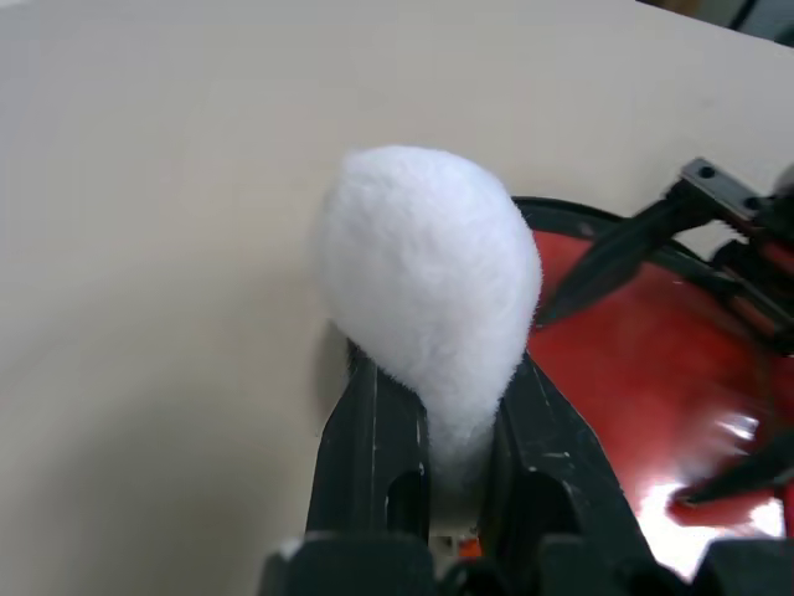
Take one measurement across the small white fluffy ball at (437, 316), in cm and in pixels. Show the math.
Real size ≈ 2.9 cm
Edge pixels: (369, 356), (539, 258)
Size in pixels = sqrt((539 - 369)^2 + (356 - 258)^2) = 196 px
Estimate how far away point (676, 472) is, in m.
0.167
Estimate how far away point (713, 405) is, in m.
0.186
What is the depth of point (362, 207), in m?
0.068
